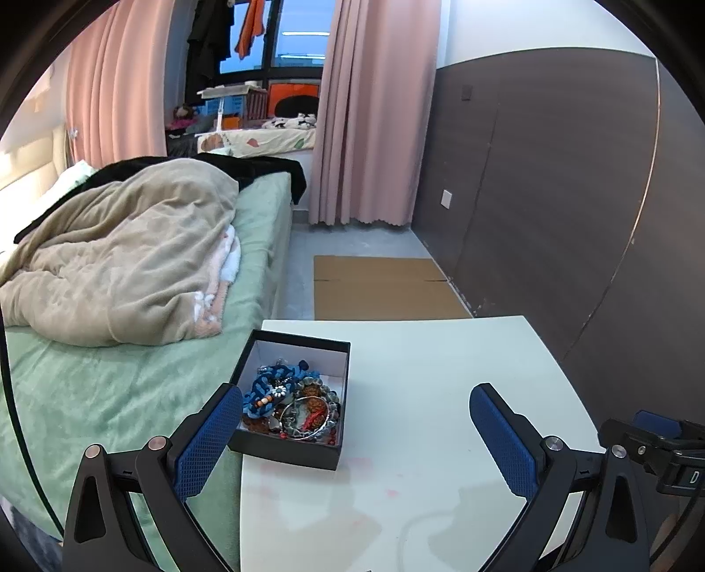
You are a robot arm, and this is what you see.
Input: Pixel x=405, y=86 is how far from pixel x=261, y=334 in centimetres? No need to be exact. Digits only.
Output: 165
Input: Pixel x=433, y=305 is how far from pixel x=487, y=494 in centimetres? No need to be exact. Digits only.
Output: 104
Input: Pixel x=145, y=309 is how far from pixel x=245, y=121 in centimetres? No need to be exact. Digits only.
Output: 220
Input: For this photo, is pixel x=145, y=309 or pixel x=562, y=251 closer to the camera?
Output: pixel x=145, y=309
Input: Between pixel x=433, y=305 and pixel x=487, y=494, which is nearer the lens?
Output: pixel x=487, y=494
Input: Tell me the distance from the viewpoint to pixel x=405, y=86. Answer in centimetres. No need to be exact. Digits only.
Output: 118
